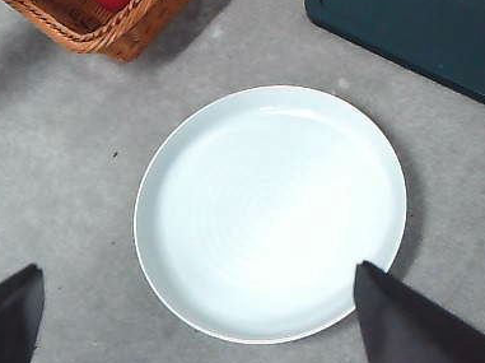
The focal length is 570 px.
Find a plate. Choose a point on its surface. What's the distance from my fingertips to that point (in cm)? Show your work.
Where the fingertips would meet: pixel (203, 281), depth ≈ 12.3 cm
Plate: pixel (274, 190), depth ≈ 40.1 cm
Ahead = object depth - fingertip depth = 40.1 - 12.3 = 27.8 cm
Right of the fingertips ≈ 5.2 cm
Down from the fingertips ≈ 0.3 cm
Straight-line distance = √(ahead² + right² + down²) = √(27.8² + 5.2² + 0.3²) = 28.3 cm
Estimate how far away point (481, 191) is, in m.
0.358
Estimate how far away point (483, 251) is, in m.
0.342
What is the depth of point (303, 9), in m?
0.476
